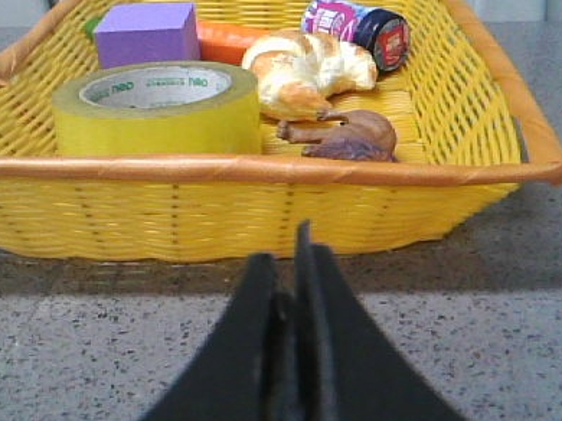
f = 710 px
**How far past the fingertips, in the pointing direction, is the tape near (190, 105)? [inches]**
9.1 inches

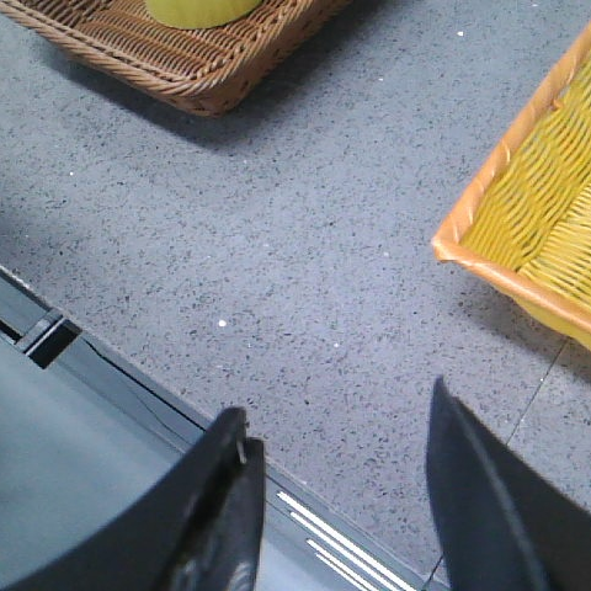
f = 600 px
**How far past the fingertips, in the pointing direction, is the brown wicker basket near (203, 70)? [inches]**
12.9 inches

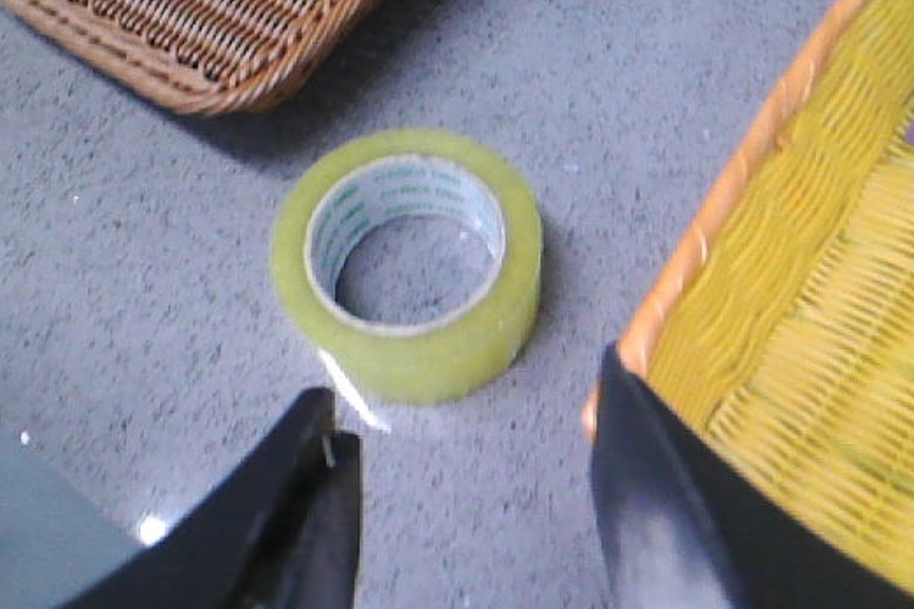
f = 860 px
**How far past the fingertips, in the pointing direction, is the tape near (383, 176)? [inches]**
10.1 inches

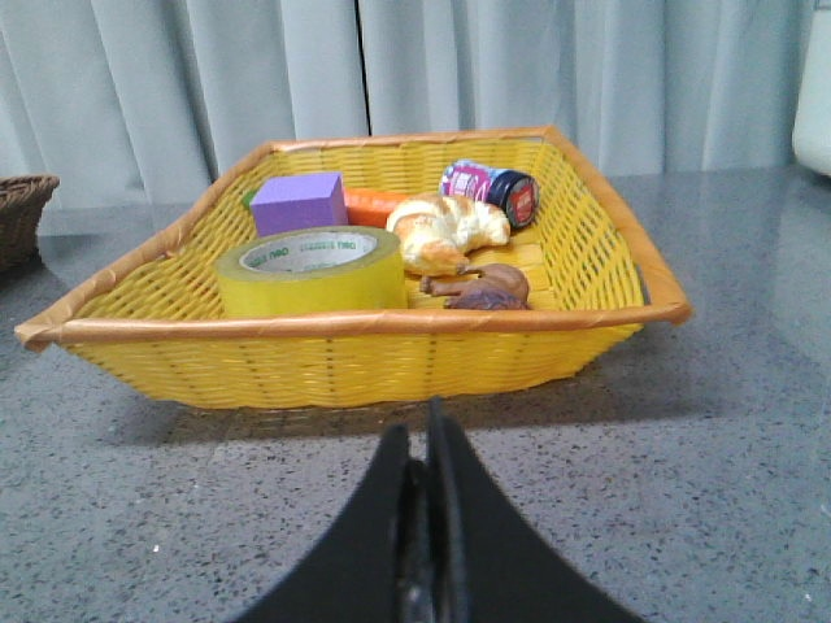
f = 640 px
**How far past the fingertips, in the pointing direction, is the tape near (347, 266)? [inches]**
9.2 inches

